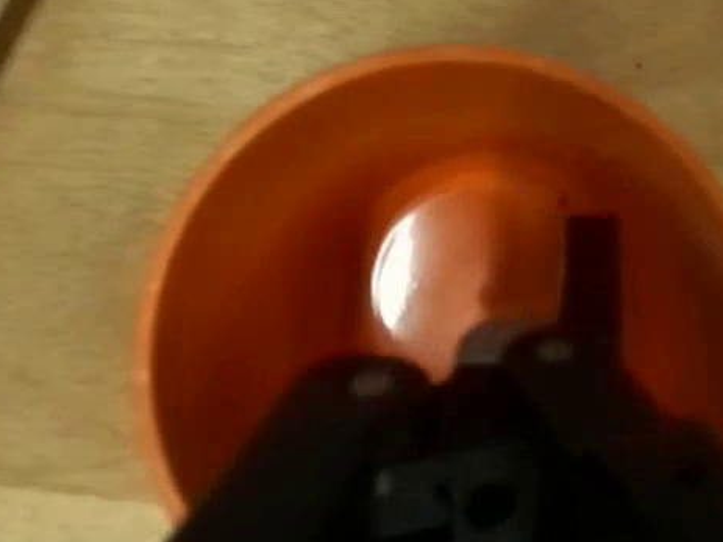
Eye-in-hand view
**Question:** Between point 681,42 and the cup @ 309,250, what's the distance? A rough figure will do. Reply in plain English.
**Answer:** Just about 3 inches.

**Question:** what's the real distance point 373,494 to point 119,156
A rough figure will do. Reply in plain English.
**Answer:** Roughly 5 inches in a straight line.

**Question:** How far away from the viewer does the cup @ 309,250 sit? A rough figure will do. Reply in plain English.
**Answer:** Its depth is about 8 inches.

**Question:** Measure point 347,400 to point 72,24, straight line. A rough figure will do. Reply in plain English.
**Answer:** Looks like 5 inches.

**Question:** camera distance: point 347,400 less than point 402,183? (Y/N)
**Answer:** Y

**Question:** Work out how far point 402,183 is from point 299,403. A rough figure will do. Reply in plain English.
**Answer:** Estimated: 4 inches.

